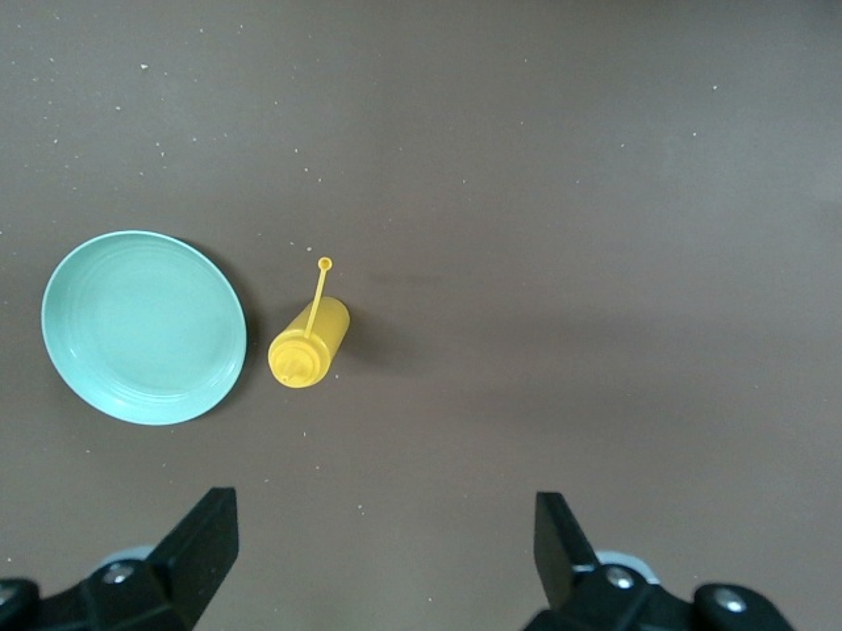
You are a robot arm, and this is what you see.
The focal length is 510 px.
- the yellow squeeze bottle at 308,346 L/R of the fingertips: left
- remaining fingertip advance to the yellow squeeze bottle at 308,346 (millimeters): 226
